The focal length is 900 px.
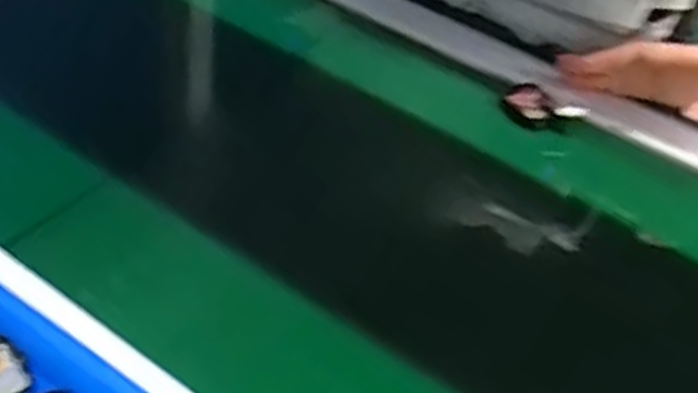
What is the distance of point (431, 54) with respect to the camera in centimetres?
81.7

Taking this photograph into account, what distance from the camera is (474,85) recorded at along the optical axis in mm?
806

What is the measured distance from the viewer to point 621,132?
2.267 feet

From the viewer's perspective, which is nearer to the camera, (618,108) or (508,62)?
(618,108)

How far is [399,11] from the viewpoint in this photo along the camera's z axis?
0.81 metres

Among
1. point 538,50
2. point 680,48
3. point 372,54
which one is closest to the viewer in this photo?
point 680,48

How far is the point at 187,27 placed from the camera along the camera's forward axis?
883 millimetres

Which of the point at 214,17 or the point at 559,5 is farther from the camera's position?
the point at 214,17

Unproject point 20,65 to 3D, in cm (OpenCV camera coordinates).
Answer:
(-29.6, -11.9, 79.3)

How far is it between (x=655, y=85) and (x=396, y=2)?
243mm

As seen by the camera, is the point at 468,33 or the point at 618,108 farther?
the point at 468,33

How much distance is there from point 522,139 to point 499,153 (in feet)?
0.08

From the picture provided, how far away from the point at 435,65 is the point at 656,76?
0.21 meters

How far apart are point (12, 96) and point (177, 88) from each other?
0.547 ft

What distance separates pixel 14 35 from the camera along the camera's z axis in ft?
2.54

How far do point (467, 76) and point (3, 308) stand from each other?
46.9 cm

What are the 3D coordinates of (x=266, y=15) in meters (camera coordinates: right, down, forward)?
(-0.080, -0.174, 0.868)

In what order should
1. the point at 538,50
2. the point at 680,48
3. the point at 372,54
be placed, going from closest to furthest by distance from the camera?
the point at 680,48 < the point at 538,50 < the point at 372,54

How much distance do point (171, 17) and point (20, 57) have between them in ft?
0.51

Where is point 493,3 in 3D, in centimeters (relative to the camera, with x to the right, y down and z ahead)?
(11.8, -15.8, 75.5)

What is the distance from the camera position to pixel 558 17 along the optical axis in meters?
0.72

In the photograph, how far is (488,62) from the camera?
793 millimetres

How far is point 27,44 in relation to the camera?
78.9cm
